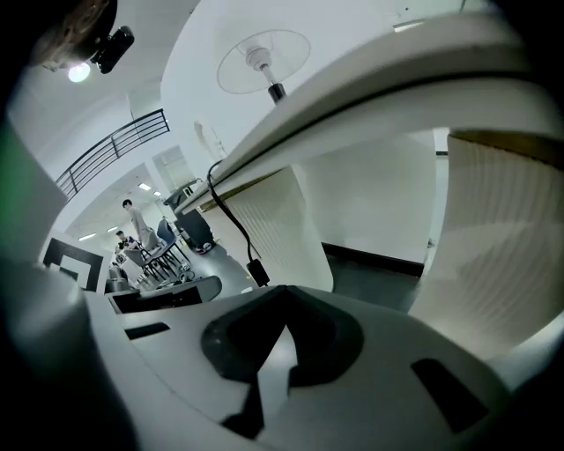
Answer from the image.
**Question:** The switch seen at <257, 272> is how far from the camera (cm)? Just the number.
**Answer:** 24.1

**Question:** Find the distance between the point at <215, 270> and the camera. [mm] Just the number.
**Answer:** 1418

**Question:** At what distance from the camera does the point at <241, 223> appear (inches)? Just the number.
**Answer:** 15.2

